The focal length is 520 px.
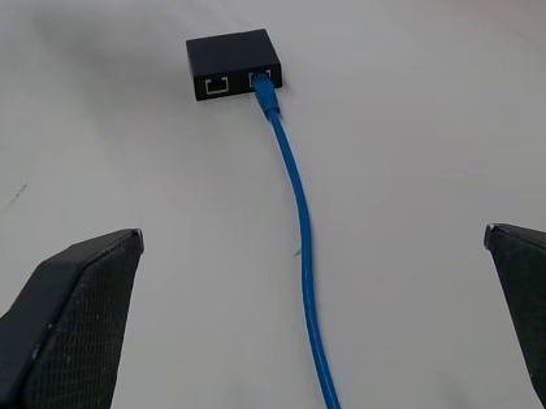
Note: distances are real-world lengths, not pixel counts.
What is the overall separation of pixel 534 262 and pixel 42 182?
0.27 meters

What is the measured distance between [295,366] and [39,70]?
28.4 cm

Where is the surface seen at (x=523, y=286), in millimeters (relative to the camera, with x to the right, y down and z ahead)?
(44, 15, 91)

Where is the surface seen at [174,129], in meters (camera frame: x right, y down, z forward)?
(-0.059, -0.045, 0.307)

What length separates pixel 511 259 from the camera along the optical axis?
9.6cm

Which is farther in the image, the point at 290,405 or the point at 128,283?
the point at 290,405

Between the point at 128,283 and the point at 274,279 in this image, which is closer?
the point at 128,283

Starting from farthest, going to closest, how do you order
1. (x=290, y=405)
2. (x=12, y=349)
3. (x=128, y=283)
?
(x=290, y=405) → (x=128, y=283) → (x=12, y=349)

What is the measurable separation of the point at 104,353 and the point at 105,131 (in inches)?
9.90

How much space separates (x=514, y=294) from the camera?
0.312ft

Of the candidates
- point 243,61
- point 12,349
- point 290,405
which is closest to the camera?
point 12,349

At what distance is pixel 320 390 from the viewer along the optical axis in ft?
0.62

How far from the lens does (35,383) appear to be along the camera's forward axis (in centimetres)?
5.9

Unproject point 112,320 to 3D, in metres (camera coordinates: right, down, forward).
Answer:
(-0.026, 0.019, 0.084)

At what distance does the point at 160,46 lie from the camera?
1.210 ft

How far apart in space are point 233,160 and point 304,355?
12.4 cm

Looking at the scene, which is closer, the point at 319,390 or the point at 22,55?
the point at 319,390

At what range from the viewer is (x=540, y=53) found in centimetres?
35.5

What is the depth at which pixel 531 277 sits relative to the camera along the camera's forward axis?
0.290ft

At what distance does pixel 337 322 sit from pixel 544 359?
128 millimetres

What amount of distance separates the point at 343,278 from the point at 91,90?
0.22 m

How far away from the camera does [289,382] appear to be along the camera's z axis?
0.19 metres

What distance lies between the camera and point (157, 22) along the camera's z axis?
391 mm
